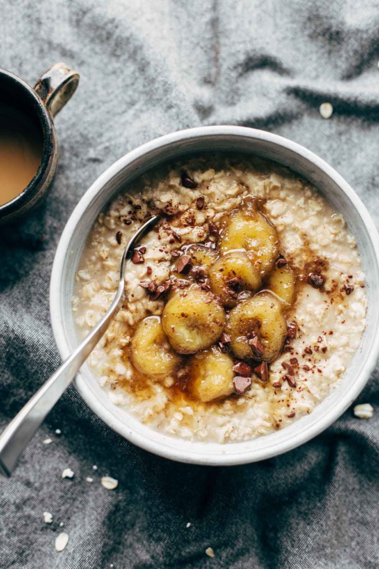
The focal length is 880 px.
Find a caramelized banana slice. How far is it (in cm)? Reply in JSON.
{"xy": [252, 238], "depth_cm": 41.8}
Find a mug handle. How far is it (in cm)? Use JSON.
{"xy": [56, 87], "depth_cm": 42.9}
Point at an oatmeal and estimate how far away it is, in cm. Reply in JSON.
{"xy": [222, 299], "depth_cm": 41.9}
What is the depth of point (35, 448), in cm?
47.3
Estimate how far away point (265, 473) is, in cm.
46.7
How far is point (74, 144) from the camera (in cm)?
47.4
